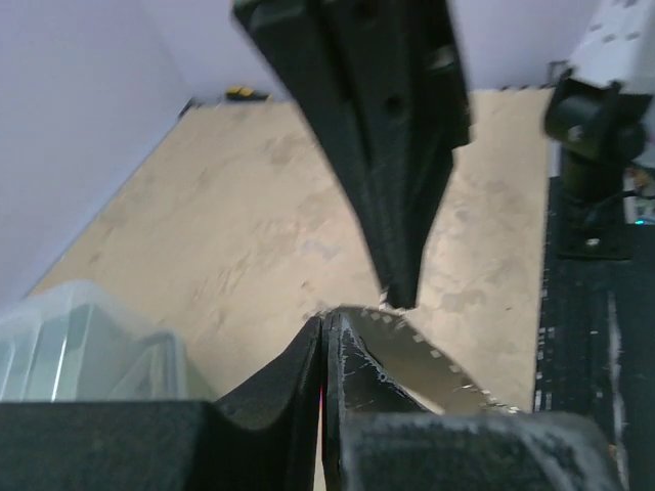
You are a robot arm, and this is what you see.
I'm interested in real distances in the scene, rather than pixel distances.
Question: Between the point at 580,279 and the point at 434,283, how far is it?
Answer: About 14.8 cm

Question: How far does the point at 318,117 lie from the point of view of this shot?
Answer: About 16.2 cm

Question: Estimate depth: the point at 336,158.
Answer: About 16.9 cm

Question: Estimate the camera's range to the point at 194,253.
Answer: About 63.3 cm

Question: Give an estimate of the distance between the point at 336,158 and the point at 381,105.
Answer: About 2.7 cm

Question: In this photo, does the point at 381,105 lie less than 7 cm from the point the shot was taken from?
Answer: No

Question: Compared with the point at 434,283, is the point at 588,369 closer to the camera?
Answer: Yes

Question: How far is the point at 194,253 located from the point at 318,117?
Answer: About 50.8 cm

